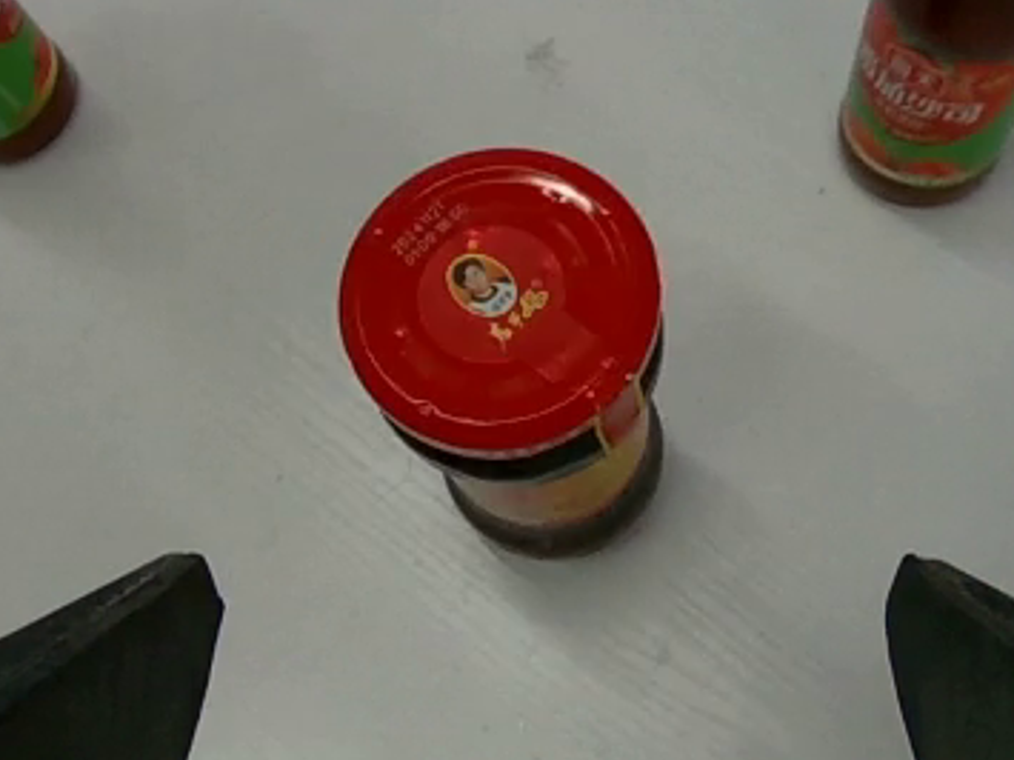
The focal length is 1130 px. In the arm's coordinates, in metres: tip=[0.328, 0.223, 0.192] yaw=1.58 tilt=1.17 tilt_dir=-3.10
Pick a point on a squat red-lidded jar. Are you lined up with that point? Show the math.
Squat red-lidded jar: pixel (507, 341)
Going straight down, the gripper lands at: (609, 696)
Offset right in the picture ≈ -0.013 m
Offset up in the picture ≈ 0.057 m
Picture right, in the arm's axes = (cos(yaw), sin(yaw)) = (cos(1.58), sin(1.58)) = (-0.009, 1.000)
Picture up, in the arm's axes = (-sin(yaw), cos(yaw)) = (-1.000, -0.009)
Move = offset right · picture right + offset up · picture up = -0.013 · (-0.009, 1.000) + 0.057 · (-1.000, -0.009) = (-0.057, -0.014) m
Target = tip + move = (0.328, 0.223) + (-0.057, -0.014) = (0.271, 0.209) m
Distance to move = √((-0.057)² + (-0.014)²) = 0.059 m
Lined up (within 0.02 m)? 0.059 ≥ 0.02, so no
